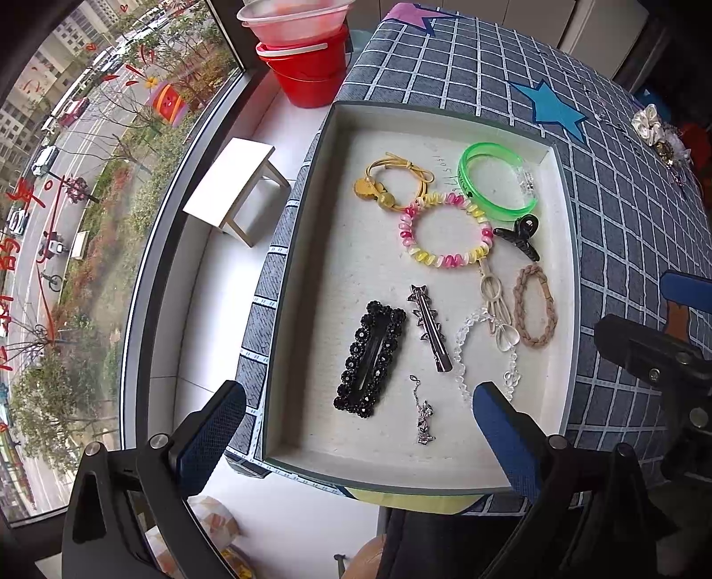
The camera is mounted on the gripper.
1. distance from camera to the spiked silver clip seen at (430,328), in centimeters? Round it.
I'd say 19 centimeters.
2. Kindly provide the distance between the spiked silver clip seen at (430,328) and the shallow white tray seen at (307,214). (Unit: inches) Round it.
approx 5 inches
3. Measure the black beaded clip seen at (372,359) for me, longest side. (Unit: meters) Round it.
Estimated 0.08 meters.
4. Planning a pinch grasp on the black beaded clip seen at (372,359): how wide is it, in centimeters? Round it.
It's about 3 centimeters across.
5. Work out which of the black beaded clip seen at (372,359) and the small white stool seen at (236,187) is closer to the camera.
The nearer one is the black beaded clip.
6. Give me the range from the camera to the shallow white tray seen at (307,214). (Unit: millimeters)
Close to 192 millimeters.
